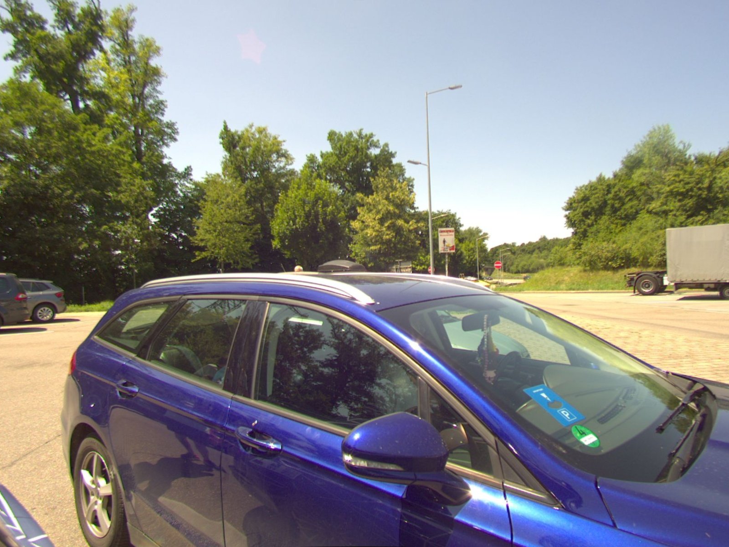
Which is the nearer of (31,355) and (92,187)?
(31,355)

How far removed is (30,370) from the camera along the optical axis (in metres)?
7.51

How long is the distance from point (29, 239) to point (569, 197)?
47.9 m

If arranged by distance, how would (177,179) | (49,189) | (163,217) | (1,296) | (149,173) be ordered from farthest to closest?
(177,179)
(163,217)
(149,173)
(49,189)
(1,296)

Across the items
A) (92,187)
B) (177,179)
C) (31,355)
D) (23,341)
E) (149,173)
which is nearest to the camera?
(31,355)

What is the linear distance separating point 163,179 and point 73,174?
11.8 meters

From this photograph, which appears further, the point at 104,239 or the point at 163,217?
the point at 163,217

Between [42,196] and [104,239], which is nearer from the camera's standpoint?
[42,196]

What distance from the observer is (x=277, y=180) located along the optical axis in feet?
177

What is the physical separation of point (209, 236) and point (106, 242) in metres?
8.64

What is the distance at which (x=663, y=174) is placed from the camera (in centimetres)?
4255

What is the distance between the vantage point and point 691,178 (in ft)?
121

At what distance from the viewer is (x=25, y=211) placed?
2507 centimetres

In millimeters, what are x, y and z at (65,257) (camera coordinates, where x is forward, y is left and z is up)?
(26554, 17530, 895)

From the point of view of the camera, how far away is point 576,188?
51.8m

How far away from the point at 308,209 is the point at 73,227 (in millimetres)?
15324

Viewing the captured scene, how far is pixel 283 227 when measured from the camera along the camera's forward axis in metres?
34.6

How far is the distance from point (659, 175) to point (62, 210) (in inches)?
1939

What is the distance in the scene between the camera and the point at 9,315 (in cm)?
1298

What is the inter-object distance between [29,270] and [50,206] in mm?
3864

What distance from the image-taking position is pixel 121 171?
31480 millimetres

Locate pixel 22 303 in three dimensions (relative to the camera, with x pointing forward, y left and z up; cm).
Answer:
(1320, 998, -84)

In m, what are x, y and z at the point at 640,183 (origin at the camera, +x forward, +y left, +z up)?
(47.37, -28.69, 9.04)
